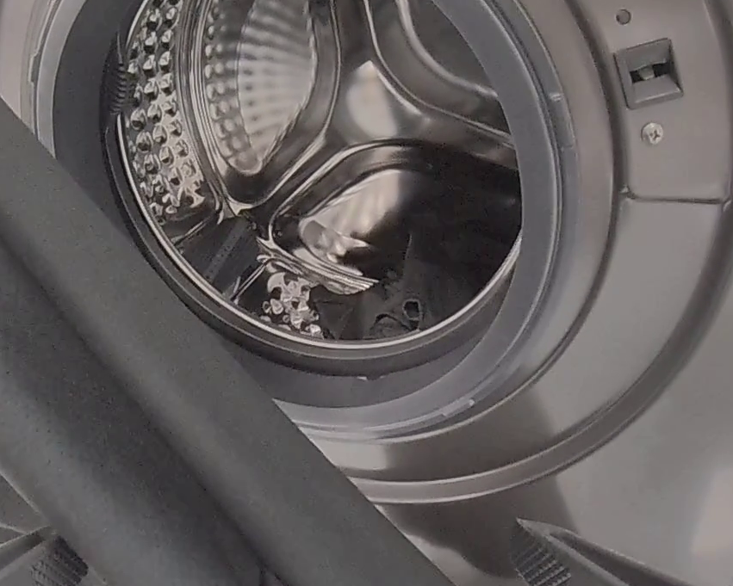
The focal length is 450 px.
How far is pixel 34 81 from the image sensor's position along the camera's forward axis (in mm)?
210

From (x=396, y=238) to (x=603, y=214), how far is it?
39.1cm

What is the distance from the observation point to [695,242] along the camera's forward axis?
0.167 metres

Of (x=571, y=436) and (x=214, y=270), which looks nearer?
(x=571, y=436)

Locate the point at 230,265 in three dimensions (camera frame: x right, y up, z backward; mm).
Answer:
(-163, 34, -522)

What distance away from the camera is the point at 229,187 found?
579 mm

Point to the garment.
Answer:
(30, 361)

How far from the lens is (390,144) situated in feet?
1.549

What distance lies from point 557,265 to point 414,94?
1.014 feet

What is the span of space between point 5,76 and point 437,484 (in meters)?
0.413

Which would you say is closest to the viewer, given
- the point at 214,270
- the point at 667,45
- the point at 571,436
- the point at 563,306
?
the point at 667,45

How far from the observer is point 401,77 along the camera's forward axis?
1.397 feet

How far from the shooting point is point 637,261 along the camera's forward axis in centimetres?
18.1

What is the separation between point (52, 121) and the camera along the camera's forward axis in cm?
22.6

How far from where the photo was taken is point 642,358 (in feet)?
0.671

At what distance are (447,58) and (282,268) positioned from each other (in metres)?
0.336

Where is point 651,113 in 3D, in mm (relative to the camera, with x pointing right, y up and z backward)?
(107, 66, -149)

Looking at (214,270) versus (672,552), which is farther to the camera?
(214,270)
